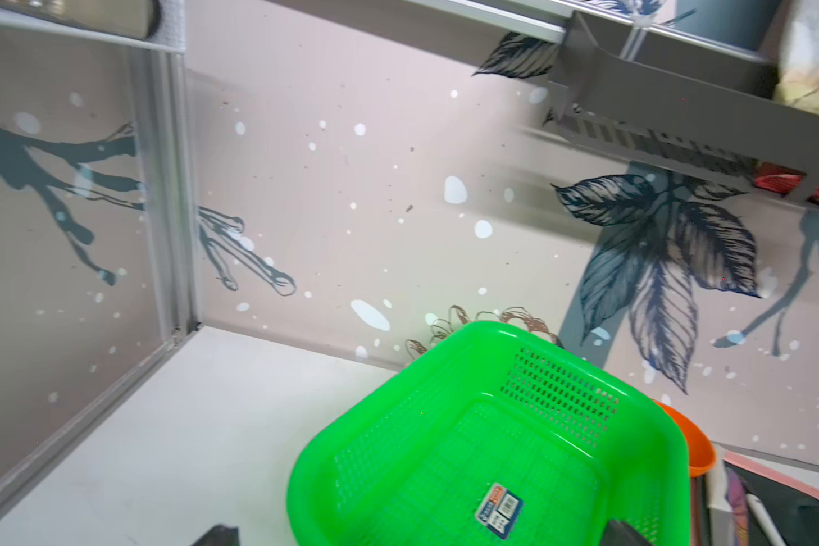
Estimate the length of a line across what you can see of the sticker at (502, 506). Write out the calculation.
Real size ≈ 4.6 cm
Edges: (488, 528), (512, 492)
Size in pixels = √((512 - 488)² + (528 - 492)²) = 43 px
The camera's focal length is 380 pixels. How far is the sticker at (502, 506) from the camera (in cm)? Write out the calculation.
Distance from the camera = focal length × real size / size in pixels = 380 × 4.6 / 43 = 40.7 cm
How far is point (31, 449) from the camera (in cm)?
38.0
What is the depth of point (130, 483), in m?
0.332
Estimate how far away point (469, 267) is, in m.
0.529
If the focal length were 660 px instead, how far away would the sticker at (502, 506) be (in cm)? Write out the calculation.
Distance from the camera = focal length × real size / size in pixels = 660 × 4.6 / 43 = 70.6 cm
